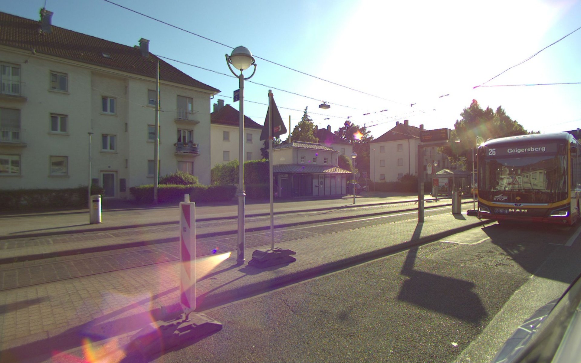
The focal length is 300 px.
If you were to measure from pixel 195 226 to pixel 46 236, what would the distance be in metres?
4.40

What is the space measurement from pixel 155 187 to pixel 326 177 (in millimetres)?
18926

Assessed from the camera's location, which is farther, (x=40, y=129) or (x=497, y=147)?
(x=40, y=129)

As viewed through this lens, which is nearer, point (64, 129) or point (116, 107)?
point (64, 129)

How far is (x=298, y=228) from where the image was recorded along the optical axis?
33.2 ft

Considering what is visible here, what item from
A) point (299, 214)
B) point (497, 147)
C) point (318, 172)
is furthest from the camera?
point (318, 172)

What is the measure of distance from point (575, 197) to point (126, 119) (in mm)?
27237

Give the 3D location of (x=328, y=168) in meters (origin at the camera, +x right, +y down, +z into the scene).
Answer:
(4.93, -1.08, 35.10)

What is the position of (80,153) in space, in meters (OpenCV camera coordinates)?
(-15.13, -1.73, 22.10)

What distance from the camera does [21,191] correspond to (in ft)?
54.8

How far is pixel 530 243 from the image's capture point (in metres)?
7.60

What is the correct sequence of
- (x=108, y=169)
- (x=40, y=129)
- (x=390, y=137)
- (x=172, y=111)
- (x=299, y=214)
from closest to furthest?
(x=299, y=214) → (x=40, y=129) → (x=108, y=169) → (x=172, y=111) → (x=390, y=137)

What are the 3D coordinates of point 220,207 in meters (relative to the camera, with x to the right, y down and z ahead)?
(-4.24, 1.79, 19.20)

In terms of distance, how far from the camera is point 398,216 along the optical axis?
13541mm

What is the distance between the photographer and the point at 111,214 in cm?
1491

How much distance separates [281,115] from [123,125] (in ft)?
77.6

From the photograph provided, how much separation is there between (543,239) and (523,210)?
6.75 feet

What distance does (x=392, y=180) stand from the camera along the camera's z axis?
51.2 metres

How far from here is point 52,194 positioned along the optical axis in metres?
17.8

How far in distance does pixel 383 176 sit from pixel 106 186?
52340mm

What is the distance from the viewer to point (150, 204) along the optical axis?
21.2 metres

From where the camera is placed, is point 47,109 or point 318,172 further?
point 318,172

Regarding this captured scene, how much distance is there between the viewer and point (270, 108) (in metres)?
5.40
